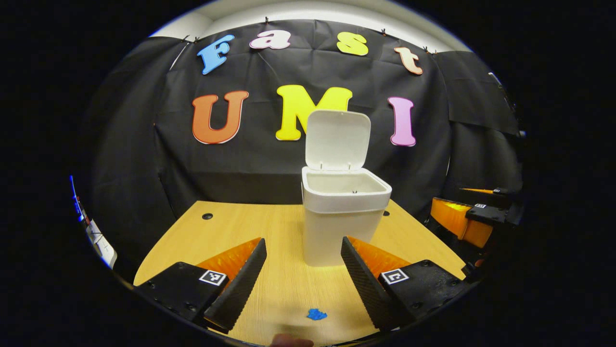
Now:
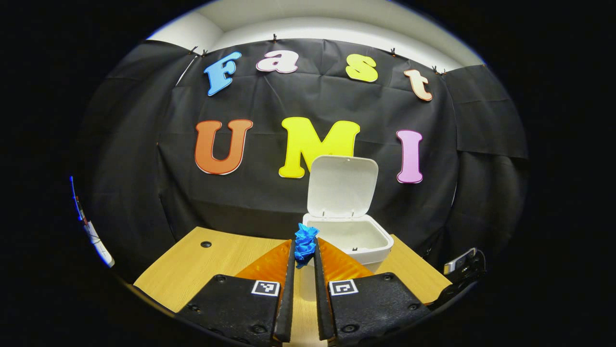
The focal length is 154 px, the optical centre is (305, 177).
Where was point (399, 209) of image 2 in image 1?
[394, 172]
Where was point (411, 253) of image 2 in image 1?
[410, 218]
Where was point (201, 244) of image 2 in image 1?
[202, 216]
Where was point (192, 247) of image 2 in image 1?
[194, 221]
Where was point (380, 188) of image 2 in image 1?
[374, 148]
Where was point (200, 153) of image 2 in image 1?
[197, 126]
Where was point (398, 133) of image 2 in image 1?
[390, 99]
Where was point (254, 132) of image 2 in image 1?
[250, 101]
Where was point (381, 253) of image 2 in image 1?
[380, 198]
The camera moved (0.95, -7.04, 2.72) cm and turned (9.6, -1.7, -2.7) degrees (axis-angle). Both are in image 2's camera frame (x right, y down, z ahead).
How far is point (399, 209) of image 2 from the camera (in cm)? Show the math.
In image 1: (394, 172)
Lens distortion: too large to triangulate
Depth ≈ 66.1 cm
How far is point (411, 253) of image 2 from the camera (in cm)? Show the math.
In image 1: (410, 218)
Lens distortion: too large to triangulate
Depth ≈ 47.6 cm
